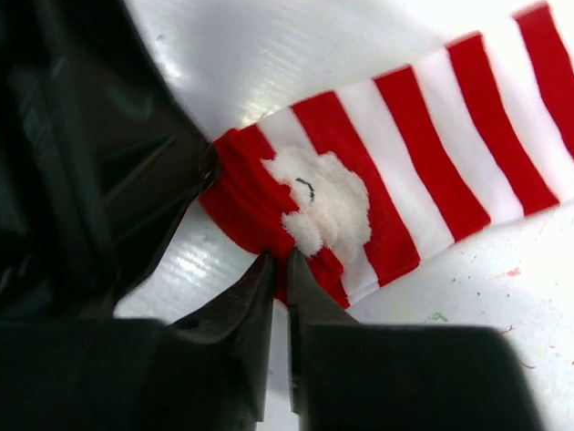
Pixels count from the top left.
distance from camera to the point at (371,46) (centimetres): 14
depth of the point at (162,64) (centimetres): 14
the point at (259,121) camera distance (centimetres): 14
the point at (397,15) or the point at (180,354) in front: point at (180,354)
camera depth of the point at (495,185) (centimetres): 14
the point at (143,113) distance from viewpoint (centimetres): 9
